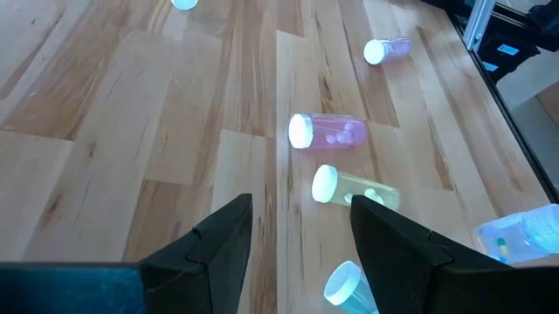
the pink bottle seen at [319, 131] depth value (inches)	8.3
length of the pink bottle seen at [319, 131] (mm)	65
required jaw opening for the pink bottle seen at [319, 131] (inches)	1.0
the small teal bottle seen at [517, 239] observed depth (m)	0.210
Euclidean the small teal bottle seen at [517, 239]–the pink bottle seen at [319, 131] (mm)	170
